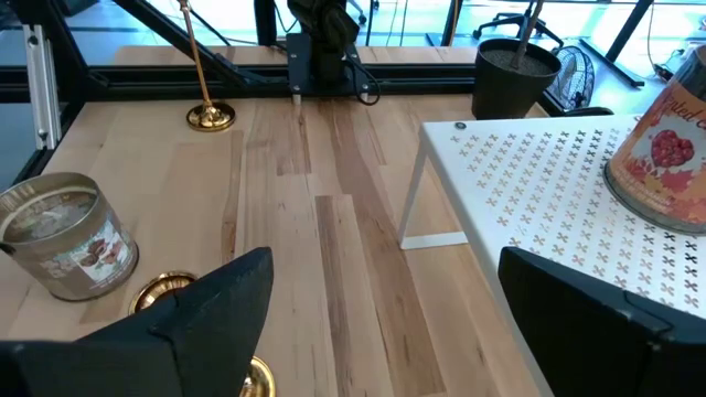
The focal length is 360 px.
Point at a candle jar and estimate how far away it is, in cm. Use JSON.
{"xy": [64, 238], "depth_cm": 26.8}
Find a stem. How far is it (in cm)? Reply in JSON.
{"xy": [527, 31], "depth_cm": 49.0}
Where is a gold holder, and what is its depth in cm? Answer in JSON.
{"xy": [212, 116], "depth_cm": 50.4}
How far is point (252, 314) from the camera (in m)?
0.089
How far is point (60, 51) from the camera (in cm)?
46.4
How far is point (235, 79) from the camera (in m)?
0.534
